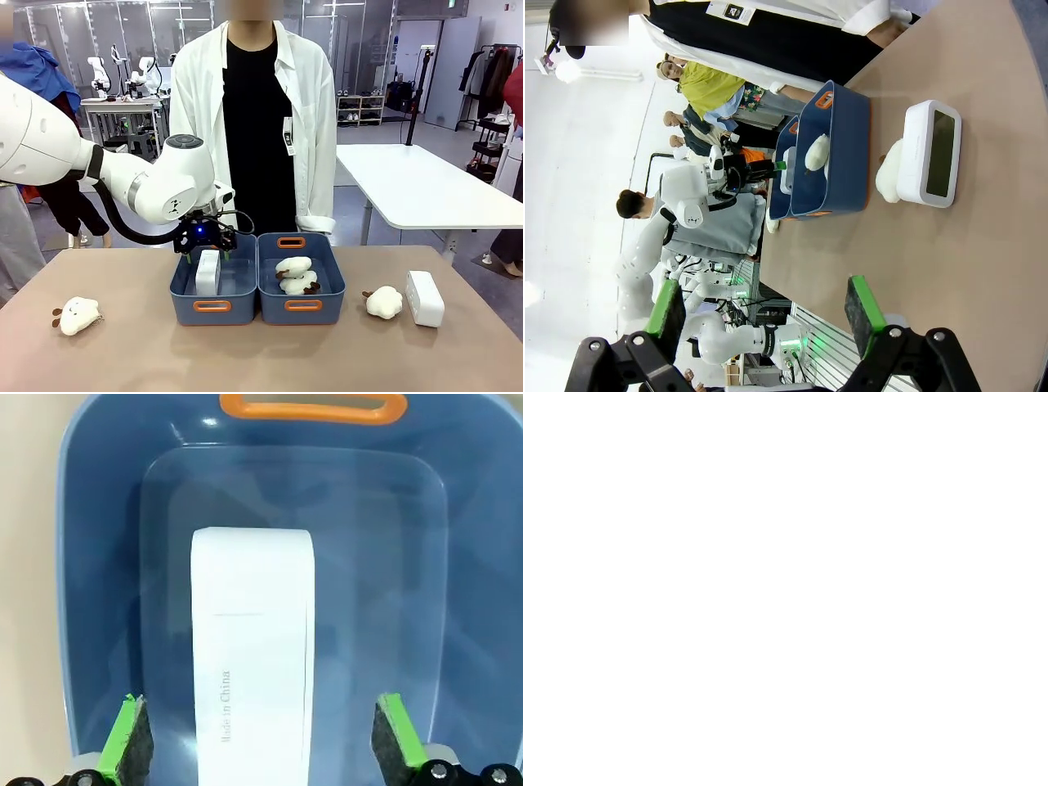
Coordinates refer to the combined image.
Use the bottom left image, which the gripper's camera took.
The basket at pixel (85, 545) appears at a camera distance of 5.9in.
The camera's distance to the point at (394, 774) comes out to 4.1in.
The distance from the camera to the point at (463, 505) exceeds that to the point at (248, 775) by 1.8in.
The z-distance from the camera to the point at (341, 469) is 8.6in.
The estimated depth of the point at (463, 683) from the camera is 7.9in.
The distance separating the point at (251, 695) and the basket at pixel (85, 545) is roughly 3.5in.
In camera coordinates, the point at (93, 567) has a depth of 6.3in.
